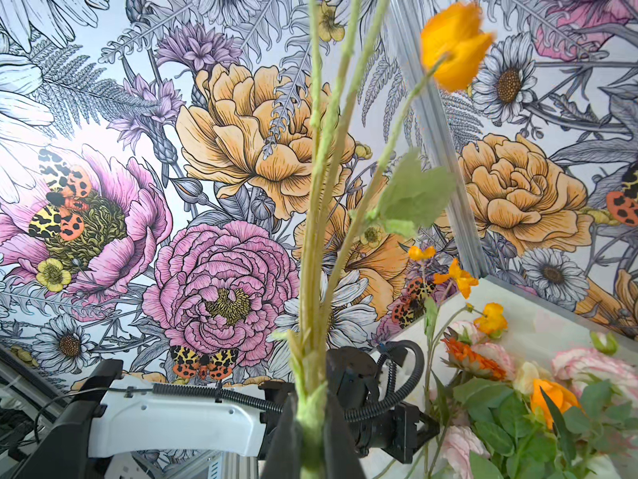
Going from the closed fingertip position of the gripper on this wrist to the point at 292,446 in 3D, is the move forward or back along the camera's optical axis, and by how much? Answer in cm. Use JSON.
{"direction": "back", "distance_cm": 2.5}

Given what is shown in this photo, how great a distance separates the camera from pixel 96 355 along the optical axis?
568 millimetres

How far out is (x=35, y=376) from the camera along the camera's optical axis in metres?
0.534

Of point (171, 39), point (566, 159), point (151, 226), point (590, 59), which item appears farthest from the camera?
point (151, 226)

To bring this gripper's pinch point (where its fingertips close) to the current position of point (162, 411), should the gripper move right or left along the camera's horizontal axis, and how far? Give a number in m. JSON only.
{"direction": "left", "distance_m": 0.171}

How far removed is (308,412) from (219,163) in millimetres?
546

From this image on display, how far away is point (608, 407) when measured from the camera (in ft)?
1.114

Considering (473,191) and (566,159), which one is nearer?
(566,159)

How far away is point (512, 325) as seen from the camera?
0.576 meters

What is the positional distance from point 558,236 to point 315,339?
619 mm

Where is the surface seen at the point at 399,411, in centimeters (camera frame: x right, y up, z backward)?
(11.4, -23.0, -37.4)

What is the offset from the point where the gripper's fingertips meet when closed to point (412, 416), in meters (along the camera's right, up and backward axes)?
(0.136, -0.179, -0.279)

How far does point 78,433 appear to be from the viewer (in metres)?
0.243

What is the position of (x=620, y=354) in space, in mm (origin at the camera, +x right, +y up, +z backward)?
(493, -176, -444)

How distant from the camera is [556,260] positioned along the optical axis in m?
0.537

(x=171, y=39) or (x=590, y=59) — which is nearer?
(x=590, y=59)

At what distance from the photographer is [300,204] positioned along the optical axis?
0.606m

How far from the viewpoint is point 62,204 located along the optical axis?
48.9cm

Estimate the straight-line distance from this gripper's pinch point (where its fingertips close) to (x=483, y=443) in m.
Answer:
0.465

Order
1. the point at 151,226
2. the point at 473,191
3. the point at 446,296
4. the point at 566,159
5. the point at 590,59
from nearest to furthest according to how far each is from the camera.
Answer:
the point at 590,59
the point at 566,159
the point at 151,226
the point at 473,191
the point at 446,296

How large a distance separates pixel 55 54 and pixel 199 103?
0.719 ft

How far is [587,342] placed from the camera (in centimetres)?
48.3

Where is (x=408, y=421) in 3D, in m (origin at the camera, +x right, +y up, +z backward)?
(0.125, -0.239, -0.366)

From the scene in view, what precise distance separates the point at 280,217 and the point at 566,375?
0.557 metres

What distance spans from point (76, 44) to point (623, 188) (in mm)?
851

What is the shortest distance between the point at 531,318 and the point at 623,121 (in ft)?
1.209

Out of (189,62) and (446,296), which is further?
(446,296)
